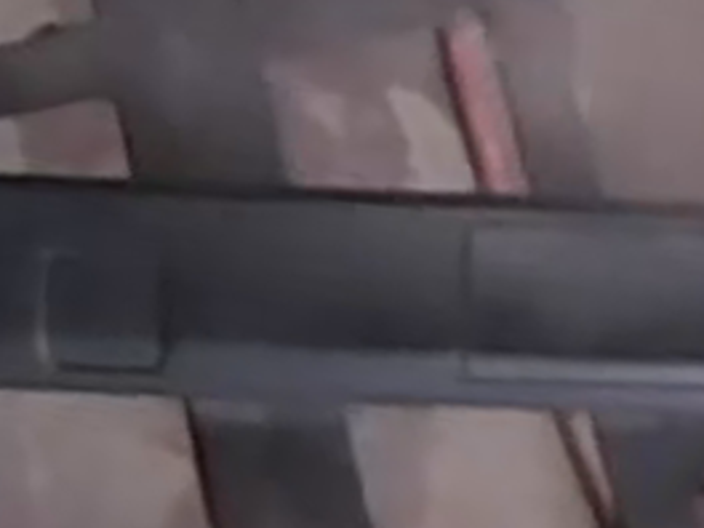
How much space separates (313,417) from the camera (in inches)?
27.13

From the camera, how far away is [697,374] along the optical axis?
0.694 meters

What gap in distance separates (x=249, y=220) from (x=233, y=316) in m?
0.033

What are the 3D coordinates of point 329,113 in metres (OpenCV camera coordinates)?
(-0.008, -0.053, 0.721)

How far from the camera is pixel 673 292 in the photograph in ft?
2.293

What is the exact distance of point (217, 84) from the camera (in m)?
0.719

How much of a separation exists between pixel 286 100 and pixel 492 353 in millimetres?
117

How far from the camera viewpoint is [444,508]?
1.191 metres

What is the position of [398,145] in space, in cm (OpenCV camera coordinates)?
(1.6, -4.2, 72.0)

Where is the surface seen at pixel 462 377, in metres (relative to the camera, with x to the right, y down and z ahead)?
(0.036, 0.038, 0.684)

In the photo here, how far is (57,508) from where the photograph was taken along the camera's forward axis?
3.631 feet

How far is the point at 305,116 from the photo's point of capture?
0.720 m

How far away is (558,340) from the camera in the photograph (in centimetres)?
68.9

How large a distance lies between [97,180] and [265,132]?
64 mm

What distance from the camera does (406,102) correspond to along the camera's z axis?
723 millimetres
